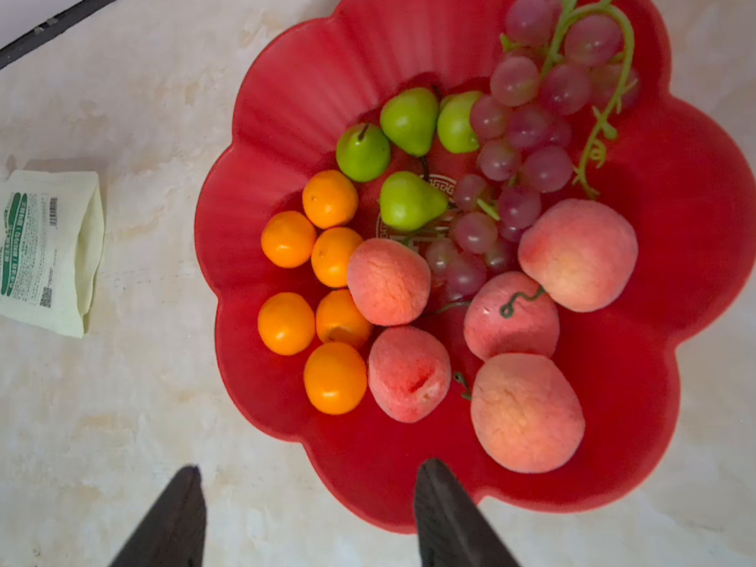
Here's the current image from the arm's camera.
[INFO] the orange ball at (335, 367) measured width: 3.1 cm
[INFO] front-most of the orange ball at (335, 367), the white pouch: The orange ball
